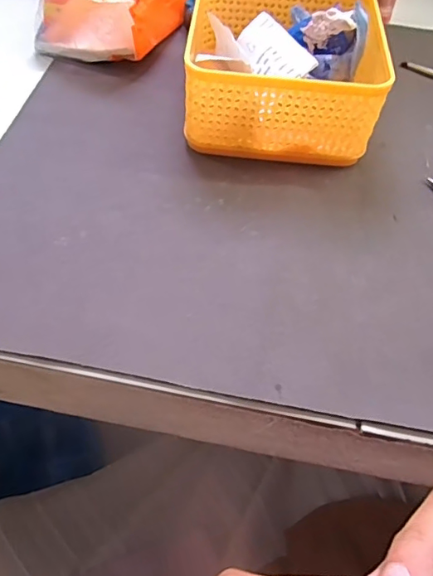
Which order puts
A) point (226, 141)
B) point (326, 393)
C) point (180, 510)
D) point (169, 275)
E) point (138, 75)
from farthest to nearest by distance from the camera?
point (180, 510) > point (138, 75) > point (226, 141) > point (169, 275) > point (326, 393)

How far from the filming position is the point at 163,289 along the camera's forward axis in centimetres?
27.4

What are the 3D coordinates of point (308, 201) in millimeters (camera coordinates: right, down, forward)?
(61, -58, 320)

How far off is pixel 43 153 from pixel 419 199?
258 mm

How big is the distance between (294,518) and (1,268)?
361mm

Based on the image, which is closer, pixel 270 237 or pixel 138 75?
pixel 270 237

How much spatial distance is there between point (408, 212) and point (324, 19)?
0.14m

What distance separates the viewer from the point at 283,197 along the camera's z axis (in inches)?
12.58

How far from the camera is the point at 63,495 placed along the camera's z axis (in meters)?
0.52

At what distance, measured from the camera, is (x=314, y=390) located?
247 millimetres

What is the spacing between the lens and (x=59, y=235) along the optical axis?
290 millimetres

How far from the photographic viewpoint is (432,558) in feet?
0.44

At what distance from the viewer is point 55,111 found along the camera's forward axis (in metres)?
0.36

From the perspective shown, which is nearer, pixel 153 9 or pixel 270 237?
pixel 270 237

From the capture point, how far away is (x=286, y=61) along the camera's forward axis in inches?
12.94

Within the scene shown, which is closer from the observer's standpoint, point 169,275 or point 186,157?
point 169,275

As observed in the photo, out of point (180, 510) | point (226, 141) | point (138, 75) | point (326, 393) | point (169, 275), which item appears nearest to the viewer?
point (326, 393)

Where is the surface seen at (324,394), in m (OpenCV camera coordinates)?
(0.055, 0.054, 0.246)

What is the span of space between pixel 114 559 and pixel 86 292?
0.31 meters

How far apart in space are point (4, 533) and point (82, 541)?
8.1 centimetres

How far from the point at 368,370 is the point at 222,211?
13.1 centimetres

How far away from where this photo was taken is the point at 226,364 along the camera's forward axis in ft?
0.81

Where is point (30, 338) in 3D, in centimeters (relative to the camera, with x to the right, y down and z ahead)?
(-9.9, 2.7, 25.2)
